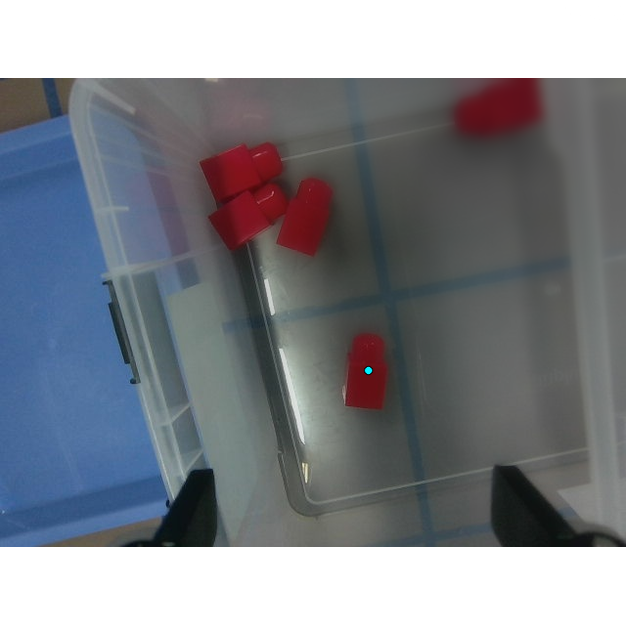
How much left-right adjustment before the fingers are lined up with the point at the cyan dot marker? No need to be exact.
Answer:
right by 28 mm
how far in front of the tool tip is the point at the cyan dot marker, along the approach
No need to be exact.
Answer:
201 mm
